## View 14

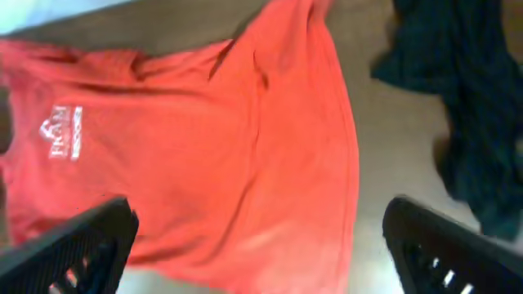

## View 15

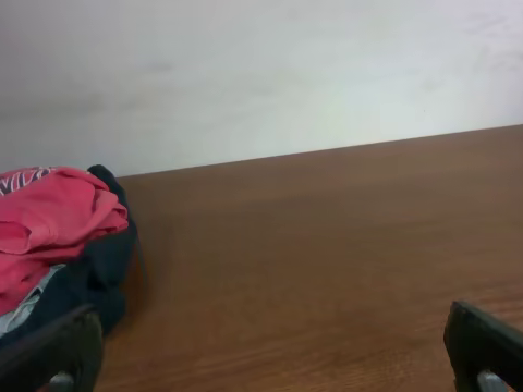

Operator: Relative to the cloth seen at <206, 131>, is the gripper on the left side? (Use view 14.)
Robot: no
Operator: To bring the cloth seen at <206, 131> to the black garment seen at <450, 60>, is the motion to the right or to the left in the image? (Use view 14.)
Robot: right
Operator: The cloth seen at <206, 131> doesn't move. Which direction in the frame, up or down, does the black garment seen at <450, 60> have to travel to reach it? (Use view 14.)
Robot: down
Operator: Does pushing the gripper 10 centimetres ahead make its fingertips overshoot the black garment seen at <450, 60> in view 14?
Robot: no
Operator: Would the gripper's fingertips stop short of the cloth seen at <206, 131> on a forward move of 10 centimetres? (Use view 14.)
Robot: yes
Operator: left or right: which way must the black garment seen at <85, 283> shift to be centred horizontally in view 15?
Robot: right
